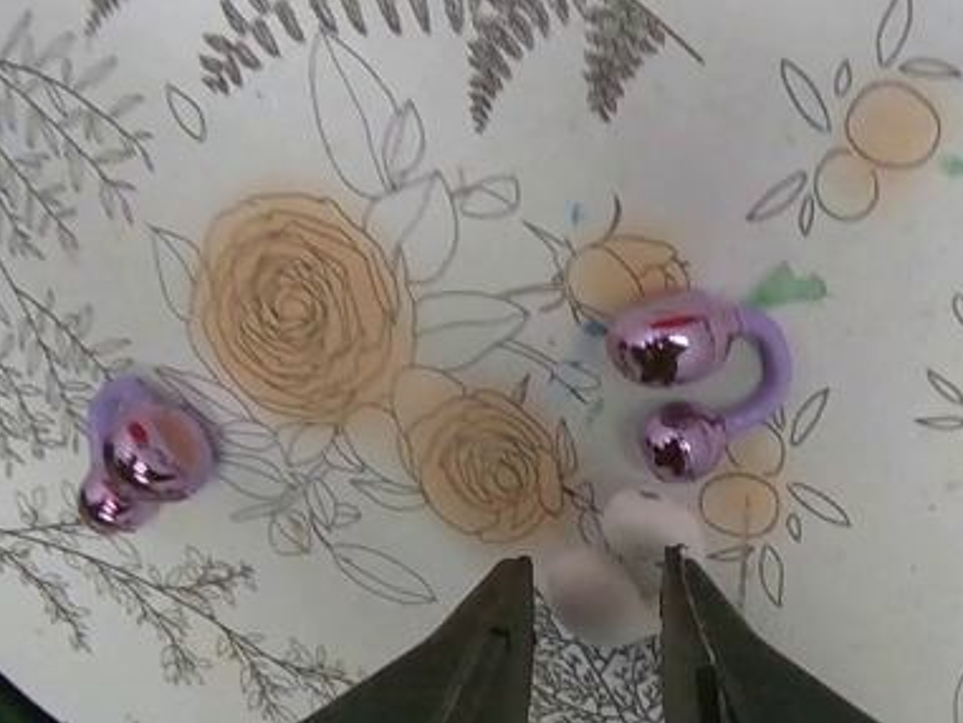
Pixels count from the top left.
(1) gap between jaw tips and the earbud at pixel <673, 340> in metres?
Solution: 0.038
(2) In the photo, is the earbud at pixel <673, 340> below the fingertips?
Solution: no
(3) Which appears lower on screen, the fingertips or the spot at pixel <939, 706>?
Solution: the spot at pixel <939, 706>
